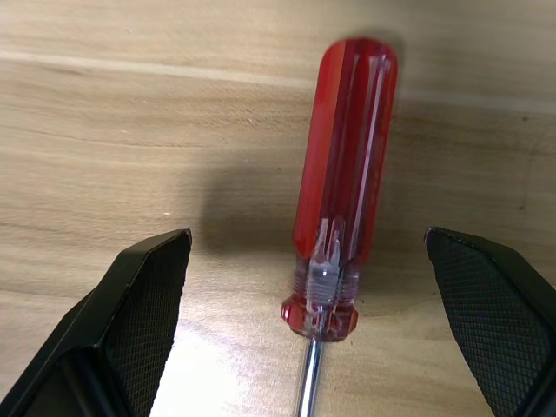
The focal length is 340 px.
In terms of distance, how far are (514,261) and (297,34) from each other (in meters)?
0.090

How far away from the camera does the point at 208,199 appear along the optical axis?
0.365 feet

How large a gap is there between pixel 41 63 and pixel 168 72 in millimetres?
43

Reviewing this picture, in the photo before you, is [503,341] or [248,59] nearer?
[503,341]

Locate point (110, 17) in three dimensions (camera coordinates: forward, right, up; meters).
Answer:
(0.112, -0.055, 0.064)

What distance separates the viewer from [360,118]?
0.316ft

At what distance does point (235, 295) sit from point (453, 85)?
0.323ft

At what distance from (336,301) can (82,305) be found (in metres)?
0.063

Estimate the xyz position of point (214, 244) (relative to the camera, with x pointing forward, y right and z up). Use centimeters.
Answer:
(11.1, -2.1, -1.1)

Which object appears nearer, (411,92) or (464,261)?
(464,261)

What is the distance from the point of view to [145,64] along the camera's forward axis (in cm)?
11.2

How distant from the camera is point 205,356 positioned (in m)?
0.112

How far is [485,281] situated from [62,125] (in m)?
0.130

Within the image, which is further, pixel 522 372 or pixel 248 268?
pixel 248 268

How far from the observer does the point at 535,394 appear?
2.39 inches

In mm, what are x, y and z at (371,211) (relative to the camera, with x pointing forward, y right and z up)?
(100, 27, 0)

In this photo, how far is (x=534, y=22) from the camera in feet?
0.368

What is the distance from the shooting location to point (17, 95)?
11.3cm

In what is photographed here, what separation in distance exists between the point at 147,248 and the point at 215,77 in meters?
0.063

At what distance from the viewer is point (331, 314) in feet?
0.319

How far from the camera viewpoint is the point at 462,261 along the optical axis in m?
0.083
